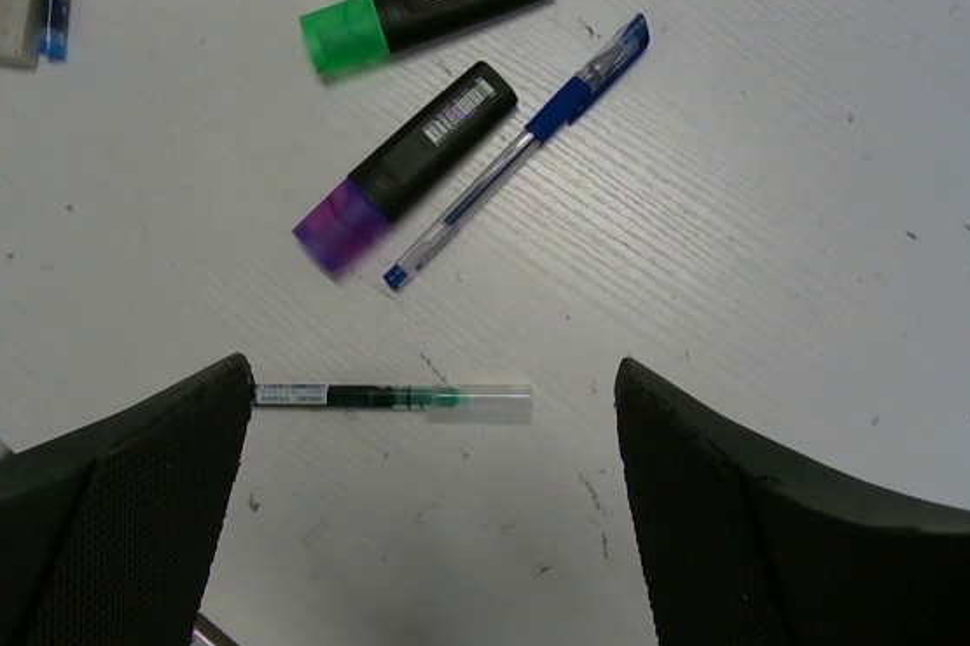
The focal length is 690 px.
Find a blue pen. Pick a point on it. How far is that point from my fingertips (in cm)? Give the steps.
Where the fingertips would meet: pixel (430, 373), depth ≈ 14.9 cm
Blue pen: pixel (628, 42), depth ≈ 27.5 cm
Forward = object depth - fingertip depth = 27.5 - 14.9 = 12.6 cm
Right of the fingertips ≈ 7.4 cm
Down from the fingertips ≈ -11.9 cm
Straight-line distance = sqrt(forward^2 + right^2 + down^2) = sqrt(12.6^2 + 7.4^2 + (-11.9)^2) = 18.8 cm
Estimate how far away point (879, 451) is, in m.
0.263
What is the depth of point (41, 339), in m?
0.301
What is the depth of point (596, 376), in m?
0.275
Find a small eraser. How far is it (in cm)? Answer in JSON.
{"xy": [14, 2], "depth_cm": 29.9}
